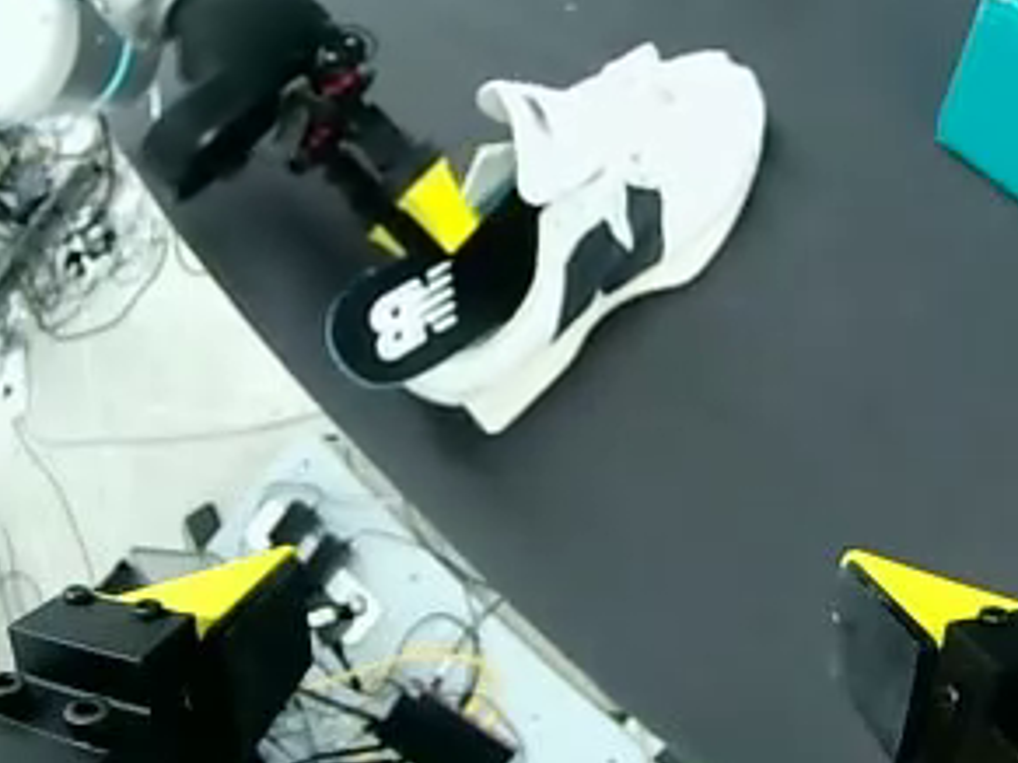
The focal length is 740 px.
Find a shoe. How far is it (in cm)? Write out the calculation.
Location: (634, 162)
Edges: (556, 380), (639, 51)
Size in the image = sqrt((639 - 556)**2 + (380 - 51)**2) = 339 px
Physical size ~ 20.3 cm
Depth = focal length * physical size / size in the image = 740 * 20.3 / 339 = 44.3 cm
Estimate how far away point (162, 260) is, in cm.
155.3
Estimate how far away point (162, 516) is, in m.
1.341
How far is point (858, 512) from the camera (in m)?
0.400
